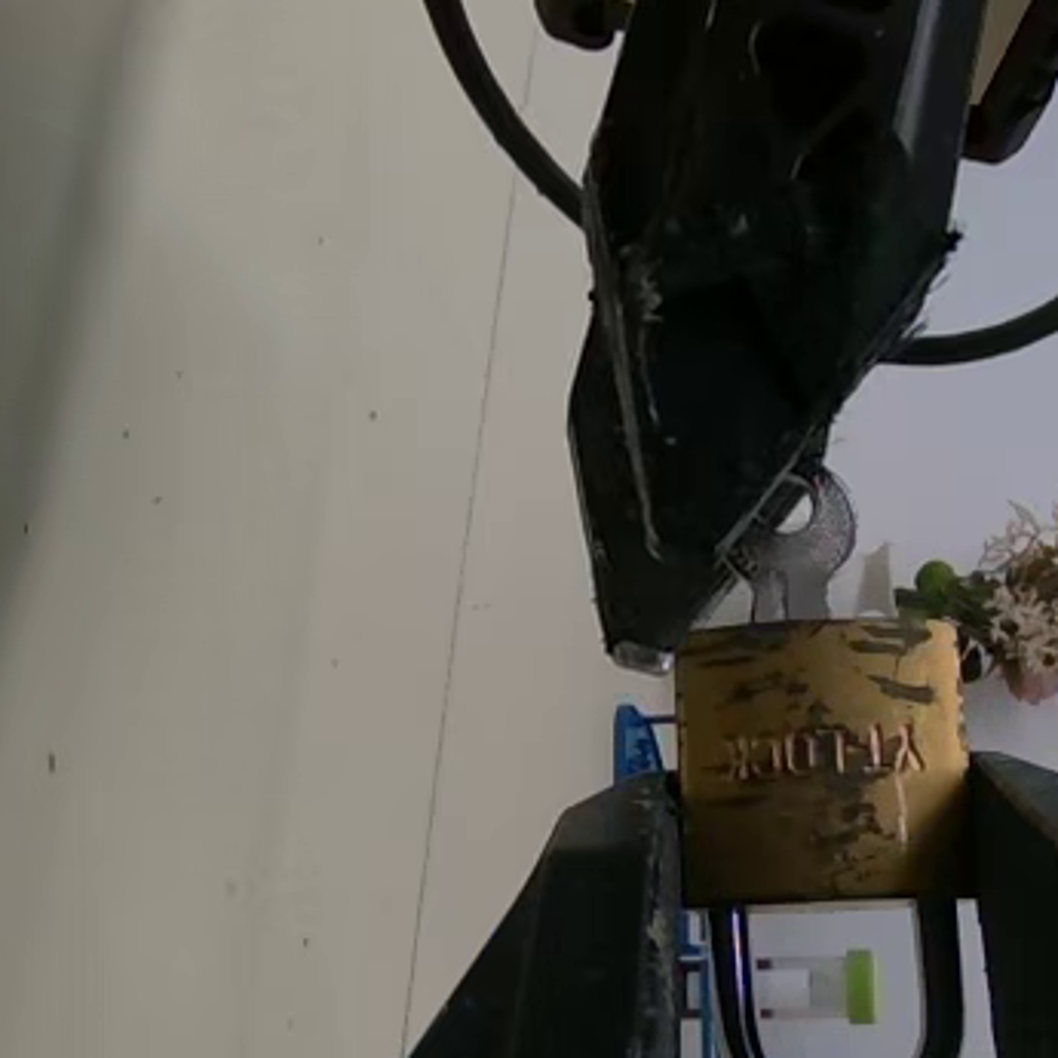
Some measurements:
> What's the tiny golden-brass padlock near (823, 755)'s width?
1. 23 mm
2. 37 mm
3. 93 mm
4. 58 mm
1
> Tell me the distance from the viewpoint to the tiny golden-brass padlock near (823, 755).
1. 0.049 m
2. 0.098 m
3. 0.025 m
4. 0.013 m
2
